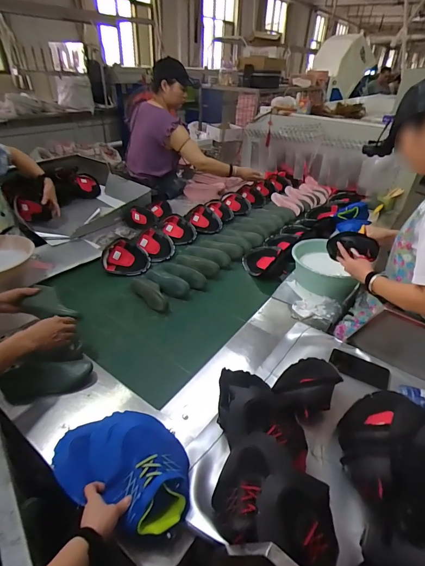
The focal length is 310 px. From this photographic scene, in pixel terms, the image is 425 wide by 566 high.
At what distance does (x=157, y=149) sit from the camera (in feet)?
6.055

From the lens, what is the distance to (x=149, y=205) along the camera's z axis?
5.655 feet

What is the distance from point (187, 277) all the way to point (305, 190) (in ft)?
4.544

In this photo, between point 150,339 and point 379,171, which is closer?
point 150,339

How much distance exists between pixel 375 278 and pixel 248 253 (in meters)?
0.685

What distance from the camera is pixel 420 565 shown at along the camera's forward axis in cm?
46.1

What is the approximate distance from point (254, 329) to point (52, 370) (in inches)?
25.20

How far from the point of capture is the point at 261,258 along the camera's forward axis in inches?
58.01

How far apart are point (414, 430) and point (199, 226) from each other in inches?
54.45

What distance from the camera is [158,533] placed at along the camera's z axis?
56.9 cm

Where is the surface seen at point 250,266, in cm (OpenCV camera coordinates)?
(17.5, -7.4, 144.8)

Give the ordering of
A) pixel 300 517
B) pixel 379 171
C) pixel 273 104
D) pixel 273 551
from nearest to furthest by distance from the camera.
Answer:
pixel 273 551 < pixel 300 517 < pixel 379 171 < pixel 273 104

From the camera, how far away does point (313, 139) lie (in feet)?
7.268

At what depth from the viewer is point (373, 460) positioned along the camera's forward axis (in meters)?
0.628

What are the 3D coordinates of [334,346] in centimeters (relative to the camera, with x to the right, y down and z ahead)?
(39.0, 20.4, 99.9)

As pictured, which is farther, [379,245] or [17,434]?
[379,245]

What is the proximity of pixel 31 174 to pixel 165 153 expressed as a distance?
2.515ft

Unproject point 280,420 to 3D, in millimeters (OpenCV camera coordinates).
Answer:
(149, 303, 690)

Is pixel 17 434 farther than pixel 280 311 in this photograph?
No

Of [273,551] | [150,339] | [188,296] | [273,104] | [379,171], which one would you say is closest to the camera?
[273,551]

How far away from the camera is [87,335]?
3.308 feet

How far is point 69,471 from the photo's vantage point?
0.617 m

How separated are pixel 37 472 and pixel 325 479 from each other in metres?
0.662
